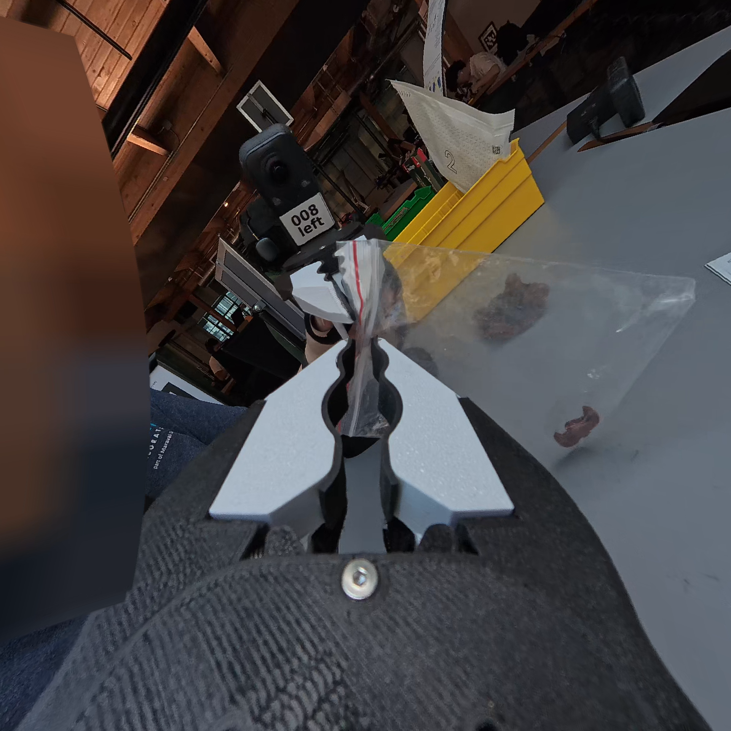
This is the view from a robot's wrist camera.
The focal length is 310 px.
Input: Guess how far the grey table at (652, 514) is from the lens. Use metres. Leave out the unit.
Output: 0.159
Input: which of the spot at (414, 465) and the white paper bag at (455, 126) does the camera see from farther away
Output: white paper bag at (455, 126)
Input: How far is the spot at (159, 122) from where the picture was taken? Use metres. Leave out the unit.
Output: 4.046
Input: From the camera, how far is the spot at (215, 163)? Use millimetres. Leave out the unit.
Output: 4429
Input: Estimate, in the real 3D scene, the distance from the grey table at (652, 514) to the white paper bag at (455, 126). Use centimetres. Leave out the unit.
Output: 53.4
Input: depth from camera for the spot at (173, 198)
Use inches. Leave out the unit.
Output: 178.4
